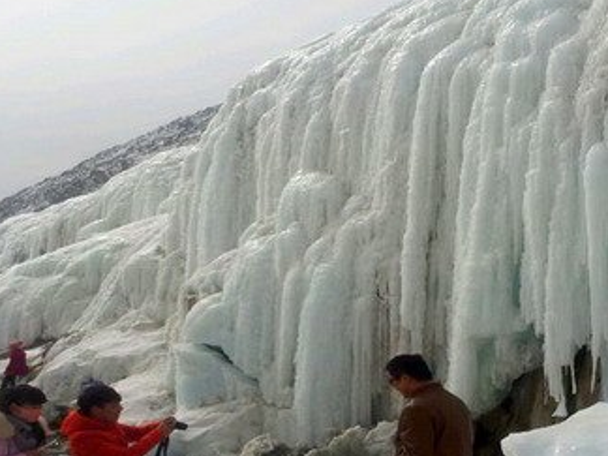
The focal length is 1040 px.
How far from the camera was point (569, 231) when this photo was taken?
1134cm

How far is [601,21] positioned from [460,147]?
2.37 metres

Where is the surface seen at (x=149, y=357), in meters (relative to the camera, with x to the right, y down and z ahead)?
(-2.87, 2.41, 19.48)

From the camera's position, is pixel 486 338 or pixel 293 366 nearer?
pixel 486 338

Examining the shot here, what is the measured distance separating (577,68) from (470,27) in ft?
9.30

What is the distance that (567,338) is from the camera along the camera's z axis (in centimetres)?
1118

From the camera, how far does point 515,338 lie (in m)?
12.3

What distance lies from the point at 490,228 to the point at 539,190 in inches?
38.6

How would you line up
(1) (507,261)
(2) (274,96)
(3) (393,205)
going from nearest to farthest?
(1) (507,261) → (3) (393,205) → (2) (274,96)

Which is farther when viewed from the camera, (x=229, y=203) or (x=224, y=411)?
(x=229, y=203)

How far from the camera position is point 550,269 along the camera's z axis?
37.1 feet

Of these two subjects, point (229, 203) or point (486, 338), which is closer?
point (486, 338)

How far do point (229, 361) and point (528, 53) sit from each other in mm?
6710

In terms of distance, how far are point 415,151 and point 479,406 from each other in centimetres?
351

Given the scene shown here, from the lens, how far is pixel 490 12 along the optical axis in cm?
1441

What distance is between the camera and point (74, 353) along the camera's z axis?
67.9 ft

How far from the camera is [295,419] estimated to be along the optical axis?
14.4 meters

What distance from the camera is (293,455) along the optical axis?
14220 mm

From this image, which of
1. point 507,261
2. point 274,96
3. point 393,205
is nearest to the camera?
point 507,261

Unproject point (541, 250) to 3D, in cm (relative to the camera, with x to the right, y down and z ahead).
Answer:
(266, 25, 1150)

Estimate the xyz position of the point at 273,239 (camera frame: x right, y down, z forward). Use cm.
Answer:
(-46, 17, 1575)

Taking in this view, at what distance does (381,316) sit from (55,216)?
61.8ft

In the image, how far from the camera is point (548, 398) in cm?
1210
